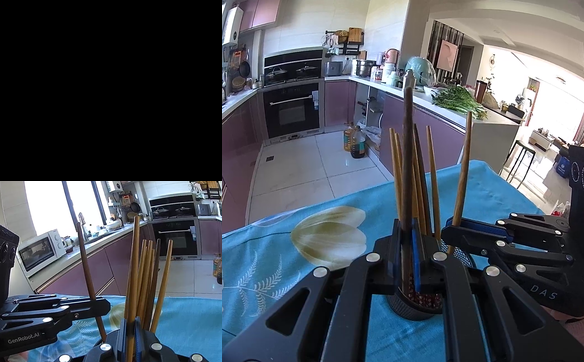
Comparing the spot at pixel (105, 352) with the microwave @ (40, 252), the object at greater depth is the microwave @ (40, 252).
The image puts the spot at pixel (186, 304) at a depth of 0.26 m.
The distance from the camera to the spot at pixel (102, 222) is 2.36 m.
